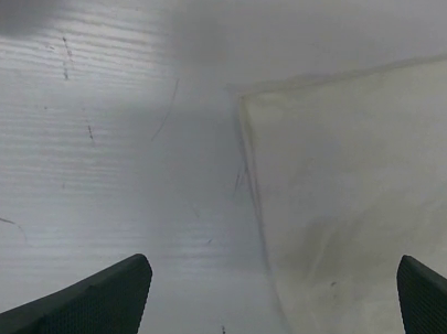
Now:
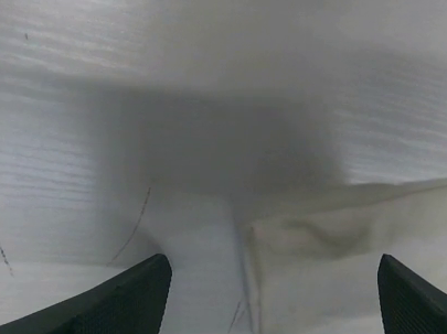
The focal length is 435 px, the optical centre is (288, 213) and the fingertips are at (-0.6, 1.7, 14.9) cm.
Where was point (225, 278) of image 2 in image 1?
[229, 149]
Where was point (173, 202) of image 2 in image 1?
[192, 91]
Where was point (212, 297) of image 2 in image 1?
[221, 164]
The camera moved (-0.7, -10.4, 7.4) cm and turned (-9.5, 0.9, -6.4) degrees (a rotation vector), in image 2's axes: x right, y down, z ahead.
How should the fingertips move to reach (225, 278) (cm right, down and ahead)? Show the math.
Same point in image 1: (229, 149)
Lens distortion: small
Corrected for the turn = (229, 149) rotated by (9.5, -0.9, 6.4) degrees = (231, 66)
Parallax in y = 66 - 278 = -212 px
Pixels from centre = 66 - 213 = -147 px
Depth = (focal length * move down - pixels from centre * move ahead) / parallax = (435 * (-10.4) - (-147) * 7.4) / (-212) = (-4524 - (-1087.8)) / (-212) = -3436.2 / (-212) = 16.2 cm
Right of the camera = (x - centre x) * depth / focal length = (225 - 288) * 16.2 / 435 = -2.3 cm
Down from the camera = (y - centre y) * depth / focal length = (278 - 213) * 16.2 / 435 = 2.4 cm
Offset = (right, down, depth) - fingertips = (-2.3, 2.4, 16.2) - (-0.6, 1.7, 14.9) = (-1.7, 0.7, 1.3) cm
Is that point where the fingertips would close? maybe
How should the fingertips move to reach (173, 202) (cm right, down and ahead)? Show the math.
Same point in image 1: (192, 91)
Lens distortion: small
Corrected for the turn = (192, 91) rotated by (9.5, -0.9, 6.4) degrees = (198, -3)
Parallax in y = -3 - 202 = -205 px
Pixels from centre = -3 - 213 = -216 px
Depth = (focal length * move down - pixels from centre * move ahead) / parallax = (435 * (-10.4) - (-216) * 7.4) / (-205) = (-4524 - (-1598.4)) / (-205) = -2925.6 / (-205) = 14.3 cm
Right of the camera = (x - centre x) * depth / focal length = (173 - 288) * 14.3 / 435 = -3.8 cm
Down from the camera = (y - centre y) * depth / focal length = (202 - 213) * 14.3 / 435 = -0.4 cm
Offset = (right, down, depth) - fingertips = (-3.8, -0.4, 14.3) - (-0.6, 1.7, 14.9) = (-3.2, -2.1, -0.6) cm
Is that point where the fingertips would close? no
